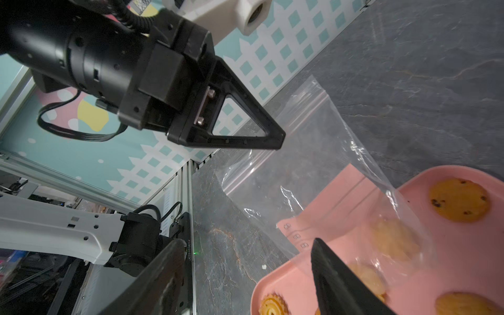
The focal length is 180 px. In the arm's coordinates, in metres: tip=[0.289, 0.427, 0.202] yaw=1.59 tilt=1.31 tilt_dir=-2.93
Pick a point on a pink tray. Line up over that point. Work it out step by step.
Pink tray: pixel (412, 297)
Going straight down, the gripper lands at: (344, 299)
Error right in the image ≈ 0.062 m
Error up in the image ≈ -0.003 m
Image right, in the arm's axes = (cos(yaw), sin(yaw)) = (cos(1.59), sin(1.59)) = (-0.019, 1.000)
Image up, in the arm's axes = (-sin(yaw), cos(yaw)) = (-1.000, -0.019)
Move = error right × image right + error up × image up = 0.062 × (-0.019, 1.000) + (-0.003) × (-1.000, -0.019) = (0.002, 0.062) m
Goal = tip + move = (0.289, 0.427) + (0.002, 0.062) = (0.291, 0.489) m
Length of the move = √(0.002² + 0.062²) = 0.062 m
Lined up before moving (within 0.02 m)? 0.062 ≥ 0.02, so no
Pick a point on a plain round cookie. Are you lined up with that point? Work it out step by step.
Plain round cookie: pixel (457, 195)
Going straight down, the gripper lands at: (344, 299)
Error right in the image ≈ 0.140 m
Error up in the image ≈ 0.068 m
Image right, in the arm's axes = (cos(yaw), sin(yaw)) = (cos(1.59), sin(1.59)) = (-0.019, 1.000)
Image up, in the arm's axes = (-sin(yaw), cos(yaw)) = (-1.000, -0.019)
Move = error right × image right + error up × image up = 0.140 × (-0.019, 1.000) + 0.068 × (-1.000, -0.019) = (-0.071, 0.139) m
Goal = tip + move = (0.289, 0.427) + (-0.071, 0.139) = (0.218, 0.566) m
Length of the move = √((-0.071)² + 0.139²) = 0.156 m
Lined up (within 0.02 m)? 0.156 ≥ 0.02, so no
